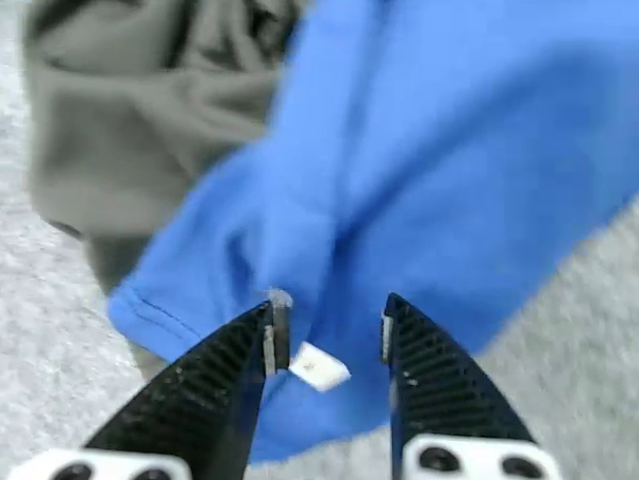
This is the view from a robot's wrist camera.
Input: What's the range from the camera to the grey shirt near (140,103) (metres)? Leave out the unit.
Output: 0.171
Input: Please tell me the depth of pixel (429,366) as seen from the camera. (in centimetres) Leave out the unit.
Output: 10.1
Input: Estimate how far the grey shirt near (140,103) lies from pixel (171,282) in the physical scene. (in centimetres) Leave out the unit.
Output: 6.6
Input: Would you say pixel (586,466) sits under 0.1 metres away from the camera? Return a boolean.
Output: False
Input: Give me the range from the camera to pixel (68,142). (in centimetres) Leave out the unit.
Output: 17.3
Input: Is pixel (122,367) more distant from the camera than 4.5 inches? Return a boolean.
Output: True
